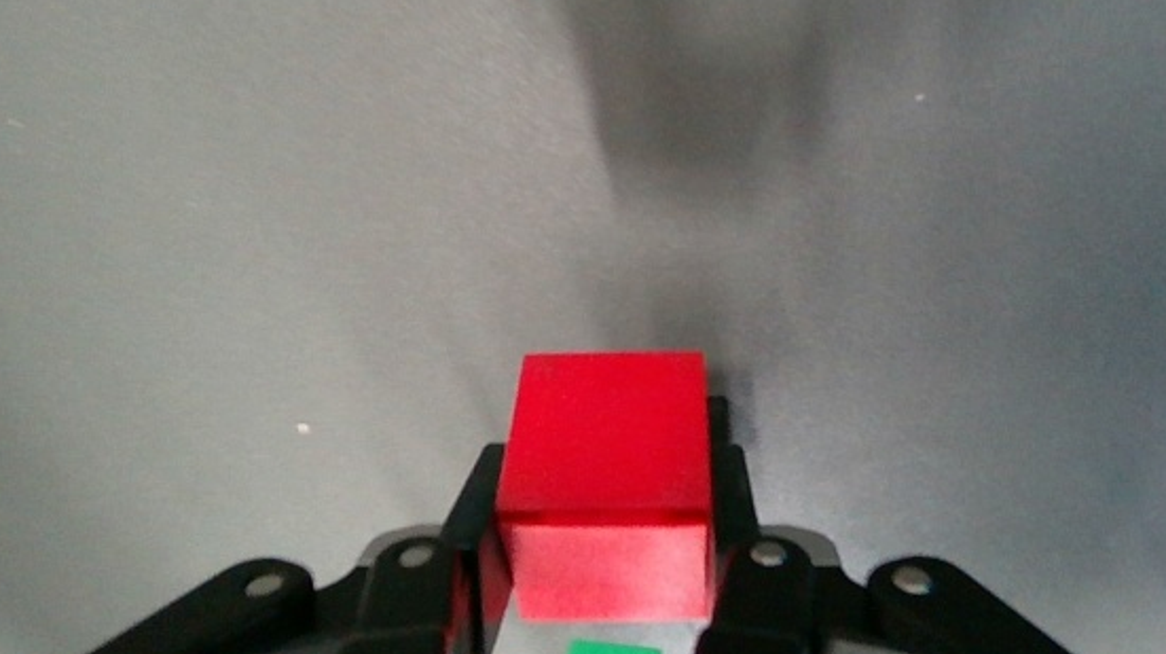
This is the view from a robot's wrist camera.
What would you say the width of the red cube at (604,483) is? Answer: About 3.5 cm
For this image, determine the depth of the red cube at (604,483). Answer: About 13.3 cm
